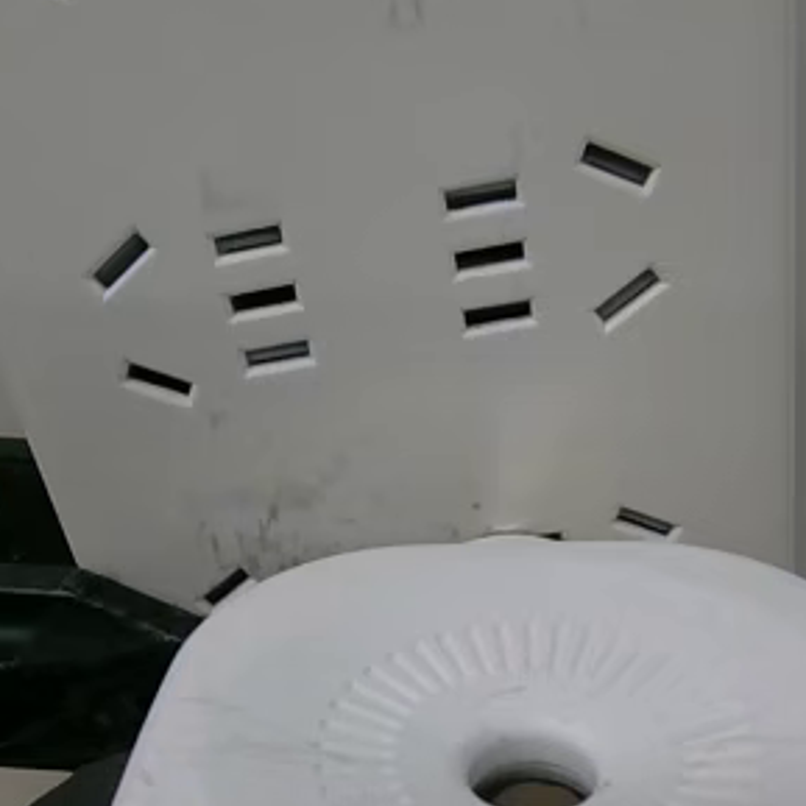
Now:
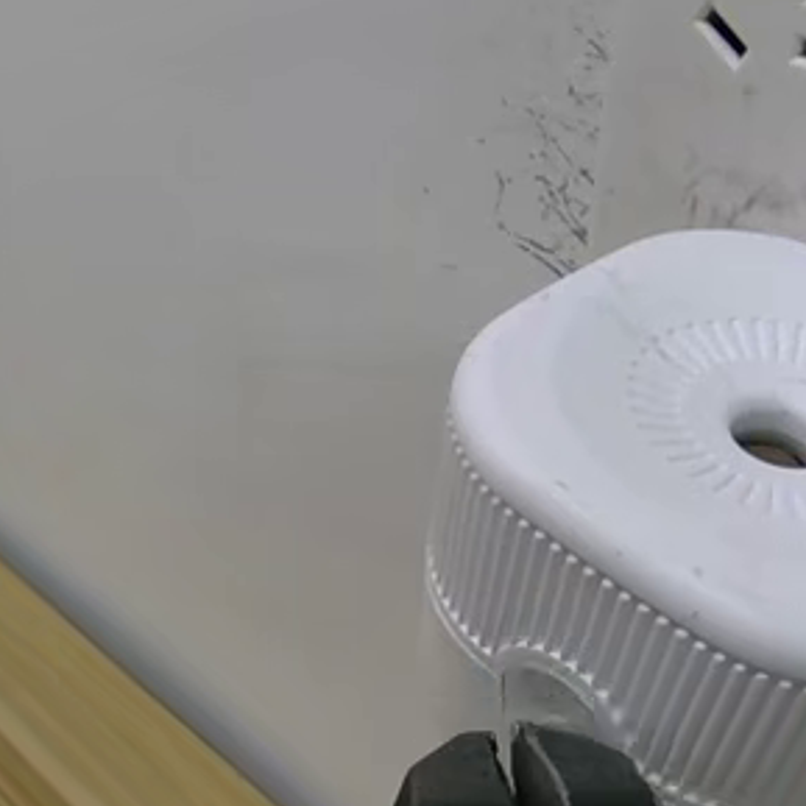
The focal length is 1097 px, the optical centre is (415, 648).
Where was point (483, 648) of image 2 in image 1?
moved
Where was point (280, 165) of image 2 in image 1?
out of view
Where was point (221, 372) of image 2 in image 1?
out of view
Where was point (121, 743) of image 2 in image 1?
out of view
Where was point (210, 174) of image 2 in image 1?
out of view
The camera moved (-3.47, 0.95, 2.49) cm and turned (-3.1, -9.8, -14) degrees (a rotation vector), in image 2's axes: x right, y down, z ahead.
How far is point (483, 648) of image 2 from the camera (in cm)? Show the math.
In image 1: it moved, so can't triangulate
Estimated depth ~ 10.6 cm
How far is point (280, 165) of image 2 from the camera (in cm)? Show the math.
In image 1: out of view, so can't triangulate
Estimated depth ~ 23.6 cm
